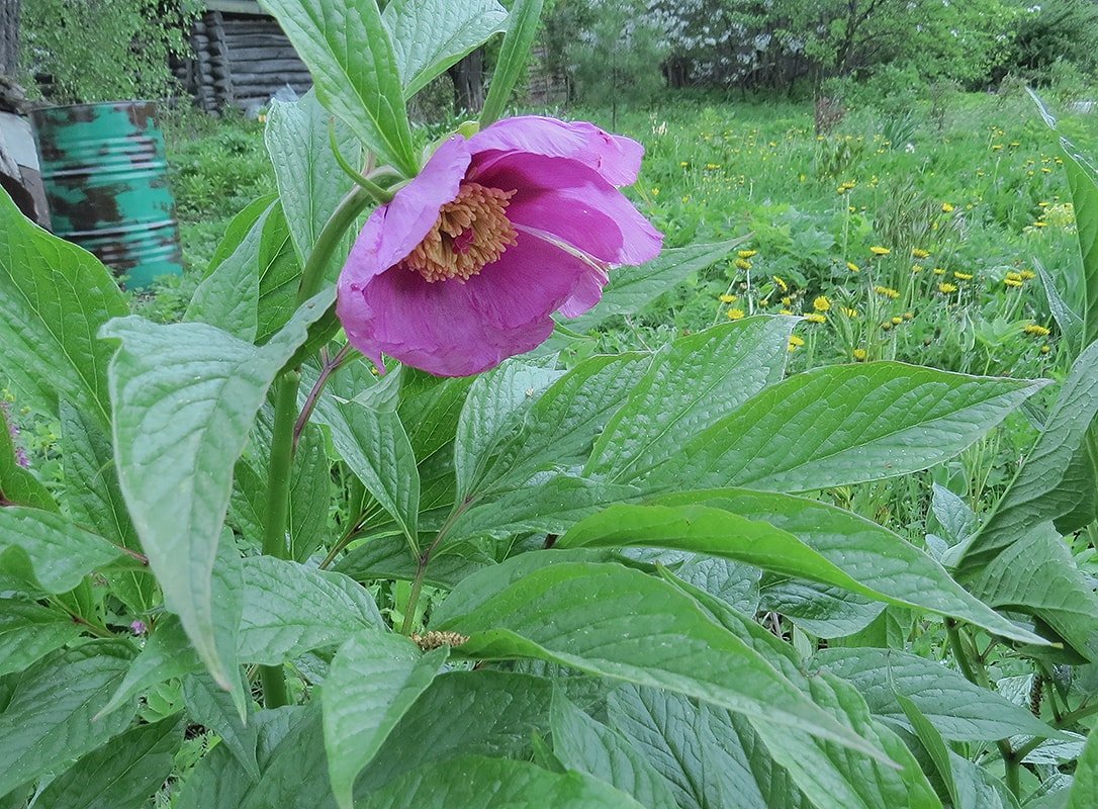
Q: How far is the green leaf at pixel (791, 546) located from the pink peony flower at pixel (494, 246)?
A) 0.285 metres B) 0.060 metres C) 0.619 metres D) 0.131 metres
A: D)
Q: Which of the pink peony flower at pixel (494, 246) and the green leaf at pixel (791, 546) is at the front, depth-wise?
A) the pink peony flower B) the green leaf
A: B)
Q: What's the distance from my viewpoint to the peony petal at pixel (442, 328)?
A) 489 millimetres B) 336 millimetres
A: B)
